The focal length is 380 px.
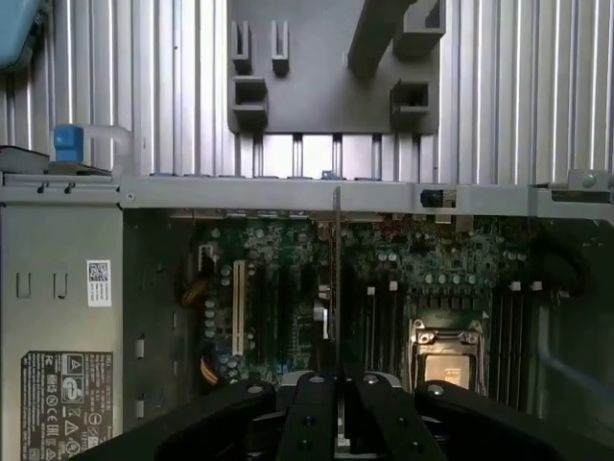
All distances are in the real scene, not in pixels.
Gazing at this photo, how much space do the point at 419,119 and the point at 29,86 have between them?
377 millimetres

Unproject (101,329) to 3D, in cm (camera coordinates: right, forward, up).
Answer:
(-11.4, 20.8, -5.3)

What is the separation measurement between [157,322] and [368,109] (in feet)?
0.879

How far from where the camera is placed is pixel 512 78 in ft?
1.241

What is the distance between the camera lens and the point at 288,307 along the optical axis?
357mm

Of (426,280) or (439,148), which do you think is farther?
(439,148)

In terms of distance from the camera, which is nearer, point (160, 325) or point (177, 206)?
point (177, 206)

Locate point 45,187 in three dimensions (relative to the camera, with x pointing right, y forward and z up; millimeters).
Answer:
(-140, 201, 25)

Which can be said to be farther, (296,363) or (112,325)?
(296,363)

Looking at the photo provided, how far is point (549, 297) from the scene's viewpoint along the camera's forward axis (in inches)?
13.88

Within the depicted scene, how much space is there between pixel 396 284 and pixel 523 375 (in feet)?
0.525

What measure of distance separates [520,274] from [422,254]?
0.323 feet

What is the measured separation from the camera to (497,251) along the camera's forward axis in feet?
1.187

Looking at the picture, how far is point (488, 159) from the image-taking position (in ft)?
1.245

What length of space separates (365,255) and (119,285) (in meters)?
0.219

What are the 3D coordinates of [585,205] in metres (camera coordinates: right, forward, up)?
(0.169, 0.225, 0.018)

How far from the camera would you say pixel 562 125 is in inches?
14.98

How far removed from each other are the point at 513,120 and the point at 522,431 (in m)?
0.376

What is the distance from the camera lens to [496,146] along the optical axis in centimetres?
37.9

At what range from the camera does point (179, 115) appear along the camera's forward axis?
368mm

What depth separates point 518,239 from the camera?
36.2 centimetres

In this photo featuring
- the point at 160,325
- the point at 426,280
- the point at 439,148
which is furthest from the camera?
the point at 439,148

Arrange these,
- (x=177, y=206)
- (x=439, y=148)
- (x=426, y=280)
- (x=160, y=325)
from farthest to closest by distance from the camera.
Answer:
(x=439, y=148) → (x=426, y=280) → (x=160, y=325) → (x=177, y=206)
